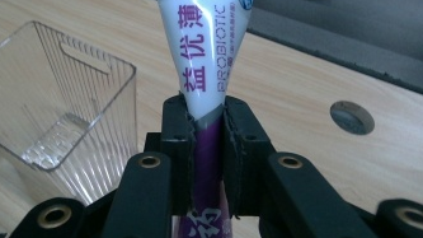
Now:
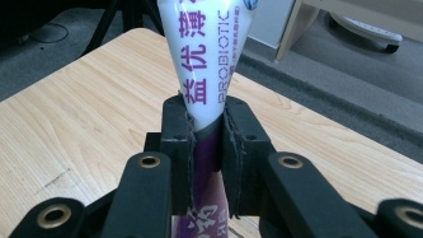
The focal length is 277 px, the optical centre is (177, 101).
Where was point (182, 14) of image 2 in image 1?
moved
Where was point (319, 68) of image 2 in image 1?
[263, 14]
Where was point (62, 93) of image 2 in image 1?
out of view
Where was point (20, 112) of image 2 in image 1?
out of view
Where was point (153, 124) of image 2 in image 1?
[69, 42]
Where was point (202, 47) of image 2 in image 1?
moved
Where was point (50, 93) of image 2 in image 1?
out of view
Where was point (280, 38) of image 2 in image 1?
out of view
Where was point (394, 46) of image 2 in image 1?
out of view
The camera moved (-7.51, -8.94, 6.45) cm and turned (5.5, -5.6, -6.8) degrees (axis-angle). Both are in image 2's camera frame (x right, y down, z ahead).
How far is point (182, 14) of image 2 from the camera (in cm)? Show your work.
In image 1: it moved, so can't triangulate
Depth by eye ≈ 8.2 cm
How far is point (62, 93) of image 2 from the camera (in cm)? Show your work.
In image 1: out of view, so can't triangulate
Depth by eye ≈ 37.5 cm
